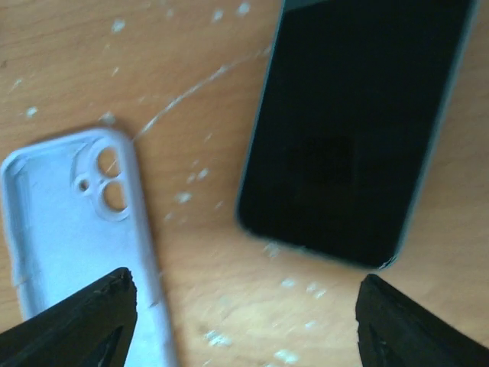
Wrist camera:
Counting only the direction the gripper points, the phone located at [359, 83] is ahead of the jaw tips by 5.4 centimeters.
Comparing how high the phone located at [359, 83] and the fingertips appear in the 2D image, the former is higher.
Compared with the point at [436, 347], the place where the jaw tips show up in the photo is higher.
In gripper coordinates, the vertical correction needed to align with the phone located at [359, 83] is 5.3 centimeters up.
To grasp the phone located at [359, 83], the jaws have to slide right.
